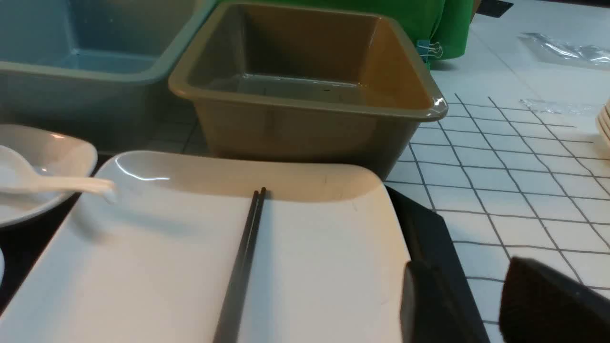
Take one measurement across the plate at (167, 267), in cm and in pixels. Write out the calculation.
Physical size ≈ 24.8 cm
Opposite edges: (46, 246), (406, 246)
Size in the image = 406 - 46 = 360 px
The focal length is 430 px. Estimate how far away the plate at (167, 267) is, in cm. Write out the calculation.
Distance from the camera = focal length · physical size / size in the image = 430 · 24.8 / 360 = 29.6 cm
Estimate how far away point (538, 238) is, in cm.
37.2
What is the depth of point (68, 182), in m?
0.314
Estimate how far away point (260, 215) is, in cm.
35.1
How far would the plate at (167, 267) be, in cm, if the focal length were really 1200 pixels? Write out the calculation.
Distance from the camera = focal length · physical size / size in the image = 1200 · 24.8 / 360 = 82.7 cm
